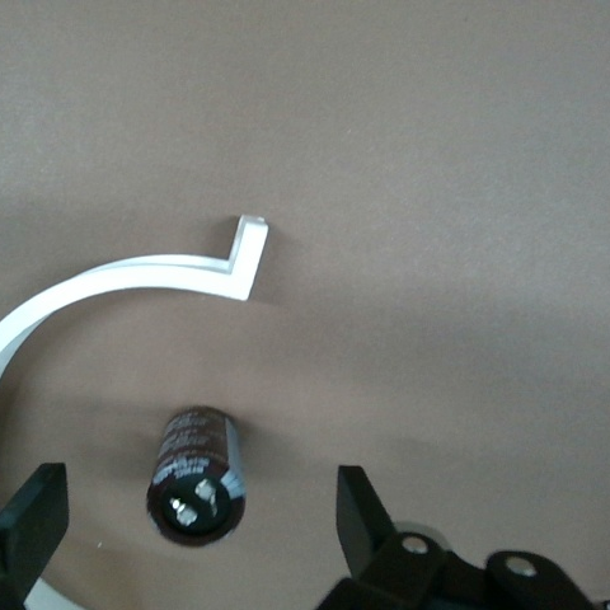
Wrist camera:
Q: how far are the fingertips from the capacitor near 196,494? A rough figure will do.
24 millimeters.
